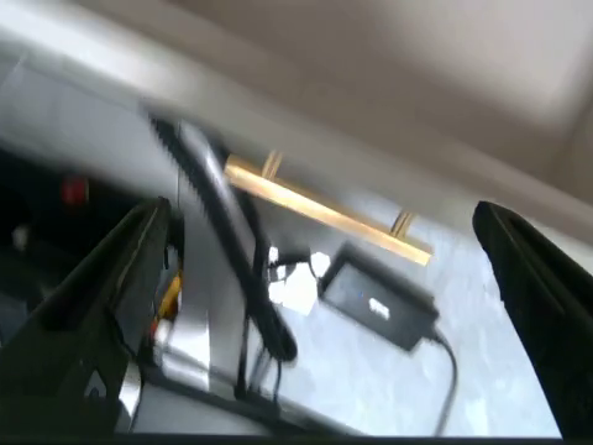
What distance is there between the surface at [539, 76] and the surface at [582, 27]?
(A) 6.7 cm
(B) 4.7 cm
(B) 4.7 cm

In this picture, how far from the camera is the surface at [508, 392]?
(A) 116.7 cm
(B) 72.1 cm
(B) 72.1 cm

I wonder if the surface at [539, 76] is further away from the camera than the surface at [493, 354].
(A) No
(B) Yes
(A) No

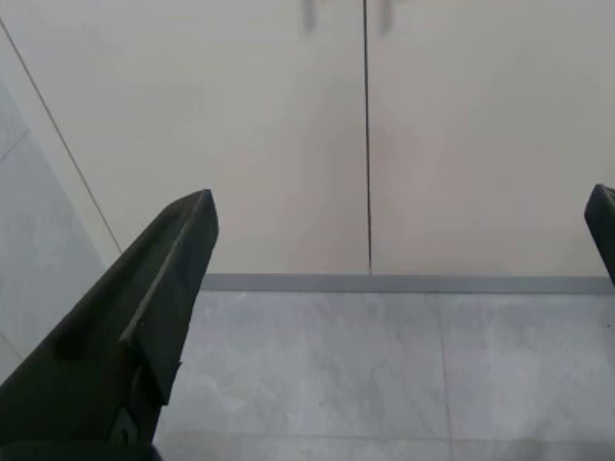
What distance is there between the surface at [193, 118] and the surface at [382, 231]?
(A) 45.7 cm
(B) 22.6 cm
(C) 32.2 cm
(C) 32.2 cm

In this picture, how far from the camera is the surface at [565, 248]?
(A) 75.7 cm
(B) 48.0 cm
(A) 75.7 cm

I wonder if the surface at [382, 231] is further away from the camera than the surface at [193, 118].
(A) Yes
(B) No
(A) Yes

